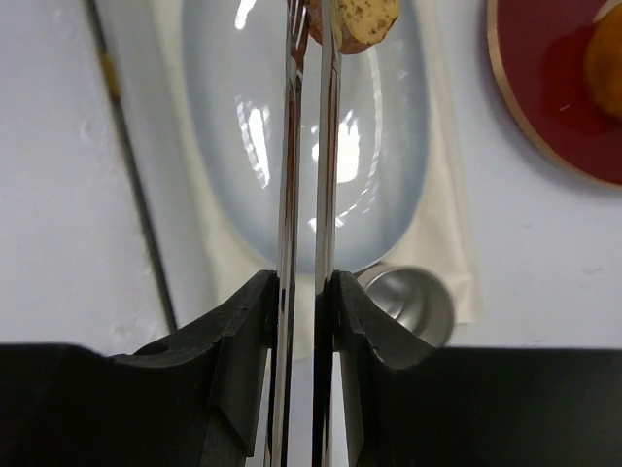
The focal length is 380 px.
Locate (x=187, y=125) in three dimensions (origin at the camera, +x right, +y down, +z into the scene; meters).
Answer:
(-0.113, -0.089, 0.323)

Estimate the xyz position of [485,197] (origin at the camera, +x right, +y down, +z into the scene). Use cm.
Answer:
(15.7, -3.2, 36.0)

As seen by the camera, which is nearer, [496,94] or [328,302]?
[328,302]

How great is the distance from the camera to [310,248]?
32.4cm

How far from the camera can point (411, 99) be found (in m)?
0.32

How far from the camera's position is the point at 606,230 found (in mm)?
376

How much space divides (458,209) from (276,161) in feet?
0.56

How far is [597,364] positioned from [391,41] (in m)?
0.34

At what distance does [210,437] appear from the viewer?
6.7 centimetres

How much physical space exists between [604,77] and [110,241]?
0.46m

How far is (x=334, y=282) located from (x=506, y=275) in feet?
0.98

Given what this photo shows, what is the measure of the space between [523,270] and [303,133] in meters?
0.25

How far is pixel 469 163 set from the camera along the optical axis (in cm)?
35.6

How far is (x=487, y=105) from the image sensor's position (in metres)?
0.35

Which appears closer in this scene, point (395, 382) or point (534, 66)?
point (395, 382)

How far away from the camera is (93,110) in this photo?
0.32 metres

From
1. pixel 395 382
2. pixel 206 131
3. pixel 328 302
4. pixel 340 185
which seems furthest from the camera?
pixel 340 185

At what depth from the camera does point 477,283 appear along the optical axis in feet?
1.19

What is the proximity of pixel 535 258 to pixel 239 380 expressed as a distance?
36.8cm

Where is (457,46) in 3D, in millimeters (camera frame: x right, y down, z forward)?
(126, -169, 346)

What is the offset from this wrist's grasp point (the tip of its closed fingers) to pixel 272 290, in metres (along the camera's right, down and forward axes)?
(-0.010, 0.001, -0.017)

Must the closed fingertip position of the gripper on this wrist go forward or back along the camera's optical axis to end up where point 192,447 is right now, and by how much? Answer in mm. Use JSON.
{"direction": "back", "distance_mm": 87}

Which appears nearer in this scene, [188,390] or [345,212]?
[188,390]

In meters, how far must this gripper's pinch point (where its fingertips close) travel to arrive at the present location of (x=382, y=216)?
0.19

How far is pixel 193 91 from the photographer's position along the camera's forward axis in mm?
310

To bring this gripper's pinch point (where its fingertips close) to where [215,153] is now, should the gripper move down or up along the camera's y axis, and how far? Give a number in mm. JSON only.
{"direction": "up", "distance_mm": 83}

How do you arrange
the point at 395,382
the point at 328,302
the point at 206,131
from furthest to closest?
the point at 206,131, the point at 328,302, the point at 395,382
